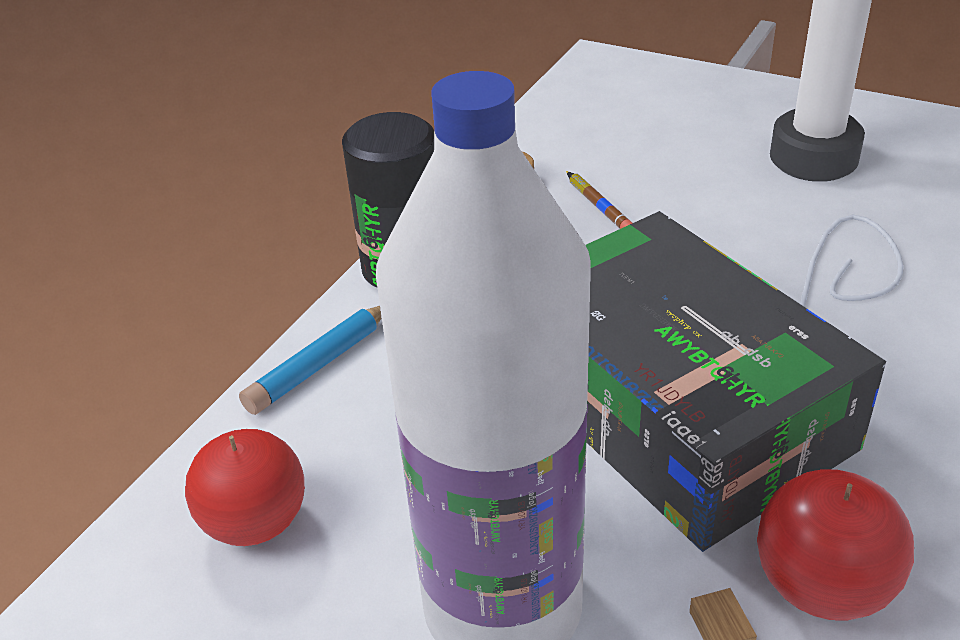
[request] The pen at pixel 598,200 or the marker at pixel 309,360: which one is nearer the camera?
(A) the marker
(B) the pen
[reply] (A) the marker
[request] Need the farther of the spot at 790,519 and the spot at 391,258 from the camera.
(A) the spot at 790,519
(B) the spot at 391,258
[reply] (A) the spot at 790,519
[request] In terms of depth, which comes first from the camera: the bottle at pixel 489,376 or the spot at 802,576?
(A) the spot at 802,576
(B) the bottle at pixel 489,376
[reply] (B) the bottle at pixel 489,376
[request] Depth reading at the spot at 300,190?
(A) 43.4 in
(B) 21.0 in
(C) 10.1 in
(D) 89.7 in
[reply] (D) 89.7 in
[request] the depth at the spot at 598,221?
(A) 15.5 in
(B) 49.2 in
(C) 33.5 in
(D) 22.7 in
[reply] (C) 33.5 in
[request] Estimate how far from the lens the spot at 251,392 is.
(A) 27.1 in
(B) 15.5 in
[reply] (A) 27.1 in
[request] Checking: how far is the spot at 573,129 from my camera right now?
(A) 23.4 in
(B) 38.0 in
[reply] (B) 38.0 in
